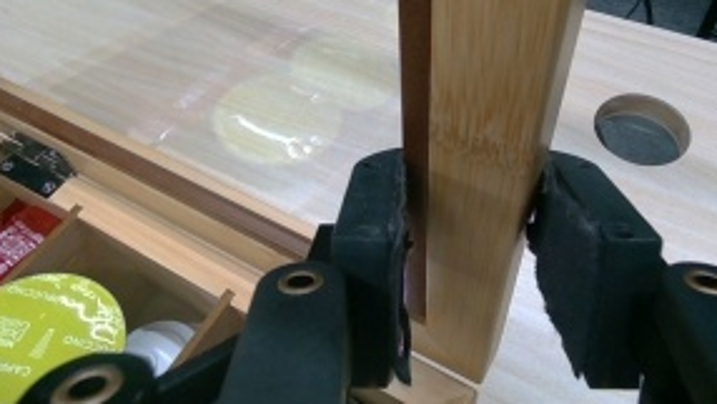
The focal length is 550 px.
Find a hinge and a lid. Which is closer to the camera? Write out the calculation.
Hinge: at (33, 164), depth ~ 20.4 cm
Lid: at (151, 31), depth ~ 36.2 cm
Compare the depths: 20.4 < 36.2
Closer to the camera: hinge
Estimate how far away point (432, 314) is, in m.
0.127
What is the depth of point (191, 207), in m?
0.175
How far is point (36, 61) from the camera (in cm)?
34.9
